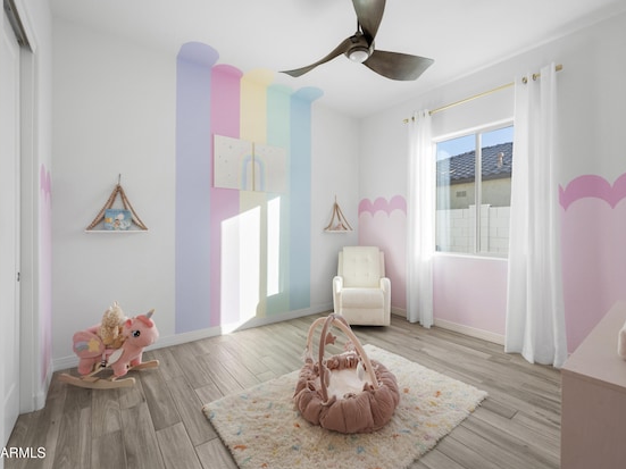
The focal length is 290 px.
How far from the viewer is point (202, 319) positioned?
9.83ft

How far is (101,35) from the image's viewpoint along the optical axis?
2495 millimetres

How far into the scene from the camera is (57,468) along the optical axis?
4.64ft

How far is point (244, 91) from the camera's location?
322 centimetres

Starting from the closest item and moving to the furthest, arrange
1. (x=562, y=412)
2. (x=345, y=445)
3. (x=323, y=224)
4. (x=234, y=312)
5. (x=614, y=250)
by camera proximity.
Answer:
(x=562, y=412) < (x=345, y=445) < (x=614, y=250) < (x=234, y=312) < (x=323, y=224)

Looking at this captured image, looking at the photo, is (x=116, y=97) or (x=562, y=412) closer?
(x=562, y=412)

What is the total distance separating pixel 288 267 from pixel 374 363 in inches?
73.2

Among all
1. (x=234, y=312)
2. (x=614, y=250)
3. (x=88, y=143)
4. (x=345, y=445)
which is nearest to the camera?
(x=345, y=445)

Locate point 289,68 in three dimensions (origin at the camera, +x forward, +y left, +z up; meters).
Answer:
(2.95, 0.23, 1.68)

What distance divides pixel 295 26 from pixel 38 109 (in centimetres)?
183

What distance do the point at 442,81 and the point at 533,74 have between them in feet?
2.96

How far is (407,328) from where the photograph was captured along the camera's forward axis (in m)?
3.22

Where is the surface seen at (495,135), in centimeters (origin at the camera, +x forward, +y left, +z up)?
(285, -187, 101)

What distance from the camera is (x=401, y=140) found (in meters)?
3.66

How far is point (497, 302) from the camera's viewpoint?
2773mm

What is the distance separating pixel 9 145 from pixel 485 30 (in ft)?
10.5

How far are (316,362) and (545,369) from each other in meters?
1.84

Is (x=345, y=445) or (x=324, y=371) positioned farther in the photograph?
(x=324, y=371)

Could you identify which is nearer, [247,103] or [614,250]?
[614,250]

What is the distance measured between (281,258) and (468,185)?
2296mm

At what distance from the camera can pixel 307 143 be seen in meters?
3.74

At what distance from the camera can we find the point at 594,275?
85.1 inches

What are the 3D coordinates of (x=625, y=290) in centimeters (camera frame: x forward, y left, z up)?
(202, -232, -41)
